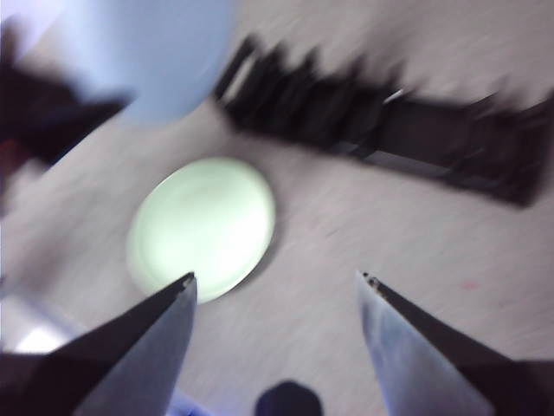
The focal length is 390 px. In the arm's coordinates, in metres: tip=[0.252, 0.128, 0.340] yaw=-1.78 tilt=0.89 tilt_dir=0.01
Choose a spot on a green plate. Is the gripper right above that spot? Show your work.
Green plate: pixel (203, 225)
Going straight down, the gripper lands at: (358, 374)
Offset right in the image ≈ -0.194 m
Offset up in the image ≈ 0.189 m
Image right, in the arm's axes = (cos(yaw), sin(yaw)) = (cos(-1.78), sin(-1.78)) = (-0.208, -0.978)
Image up, in the arm's axes = (-sin(yaw), cos(yaw)) = (0.978, -0.208)
Move = offset right × image right + offset up × image up = -0.194 × (-0.208, -0.978) + 0.189 × (0.978, -0.208) = (0.225, 0.150) m
New position = tip + move = (0.252, 0.128) + (0.225, 0.150) = (0.477, 0.278) m
Length of the move = √(0.225² + 0.150²) = 0.270 m
Lined up (within 0.02 m)? 0.270 ≥ 0.02, so no
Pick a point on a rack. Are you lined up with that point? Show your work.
Rack: pixel (389, 121)
Going straight down, the gripper lands at: (358, 374)
Offset right in the image ≈ 0.067 m
Offset up in the image ≈ 0.301 m
Image right, in the arm's axes = (cos(yaw), sin(yaw)) = (cos(-1.78), sin(-1.78)) = (-0.208, -0.978)
Image up, in the arm's axes = (-sin(yaw), cos(yaw)) = (0.978, -0.208)
Move = offset right × image right + offset up × image up = 0.067 × (-0.208, -0.978) + 0.301 × (0.978, -0.208) = (0.280, -0.128) m
New position = tip + move = (0.252, 0.128) + (0.280, -0.128) = (0.532, 0.000) m
Length of the move = √(0.280² + (-0.128)²) = 0.308 m
Lined up (within 0.02 m)? 0.308 ≥ 0.02, so no
